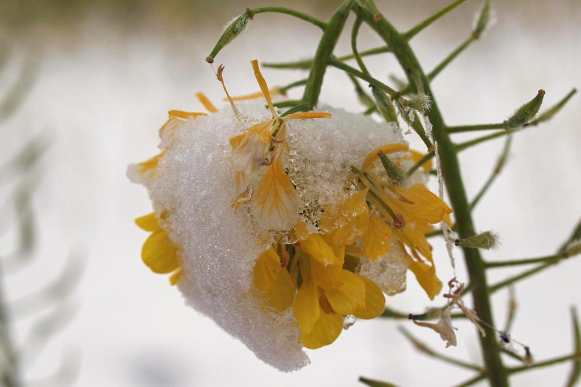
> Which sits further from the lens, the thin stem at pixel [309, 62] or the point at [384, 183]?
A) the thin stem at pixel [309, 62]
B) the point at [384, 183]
A
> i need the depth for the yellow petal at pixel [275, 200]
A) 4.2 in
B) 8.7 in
A
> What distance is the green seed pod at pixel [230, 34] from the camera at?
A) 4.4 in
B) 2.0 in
A
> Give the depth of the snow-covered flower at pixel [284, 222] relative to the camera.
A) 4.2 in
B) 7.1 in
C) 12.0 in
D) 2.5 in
A
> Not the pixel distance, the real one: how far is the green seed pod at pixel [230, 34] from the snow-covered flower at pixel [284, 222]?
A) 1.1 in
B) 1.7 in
A
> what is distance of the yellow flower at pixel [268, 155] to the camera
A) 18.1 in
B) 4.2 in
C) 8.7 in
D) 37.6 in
B
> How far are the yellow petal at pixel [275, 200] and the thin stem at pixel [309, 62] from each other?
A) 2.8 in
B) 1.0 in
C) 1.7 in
C
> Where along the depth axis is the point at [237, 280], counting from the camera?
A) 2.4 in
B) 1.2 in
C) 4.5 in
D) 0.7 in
C
